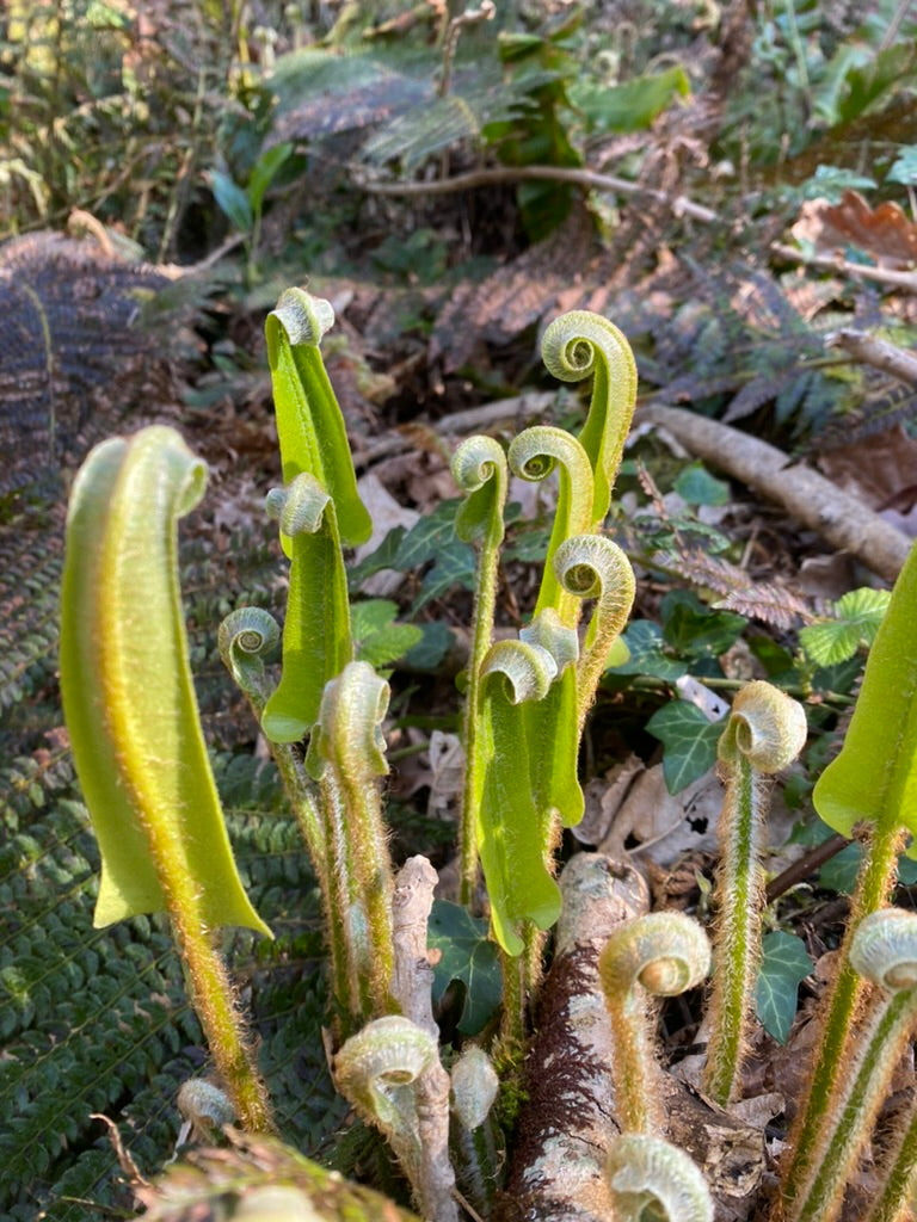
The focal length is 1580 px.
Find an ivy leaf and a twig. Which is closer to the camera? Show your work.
Ivy leaf: pixel (465, 963), depth ≈ 40.6 cm
Twig: pixel (540, 174), depth ≈ 81.2 cm
Depths: 40.6 < 81.2
Answer: ivy leaf
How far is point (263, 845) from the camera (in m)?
0.459
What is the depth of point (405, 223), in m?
0.920
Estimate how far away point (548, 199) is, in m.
0.833
